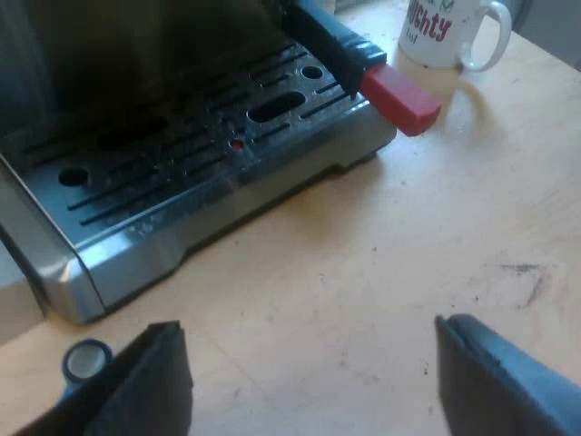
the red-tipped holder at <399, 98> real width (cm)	2.6
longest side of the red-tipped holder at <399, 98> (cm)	4.9
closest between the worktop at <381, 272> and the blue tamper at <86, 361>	blue tamper
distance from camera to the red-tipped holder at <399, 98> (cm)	31.4
